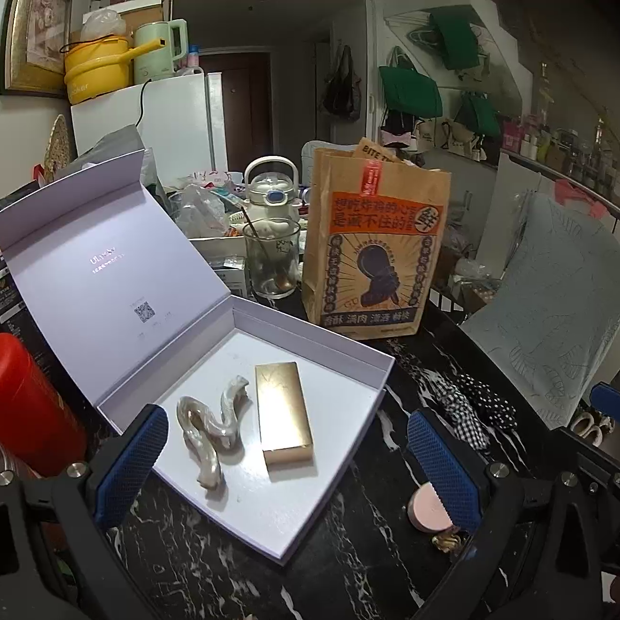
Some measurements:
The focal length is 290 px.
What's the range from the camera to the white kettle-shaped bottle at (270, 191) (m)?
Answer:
0.45 meters
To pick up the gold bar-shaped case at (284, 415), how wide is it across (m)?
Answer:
0.04 meters
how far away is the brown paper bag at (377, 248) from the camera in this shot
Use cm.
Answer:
31 centimeters
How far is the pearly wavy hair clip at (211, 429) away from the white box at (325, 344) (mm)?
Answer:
159 millimeters
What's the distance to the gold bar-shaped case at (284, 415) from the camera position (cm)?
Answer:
26 centimeters
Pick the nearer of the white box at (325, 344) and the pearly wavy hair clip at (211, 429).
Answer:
the pearly wavy hair clip
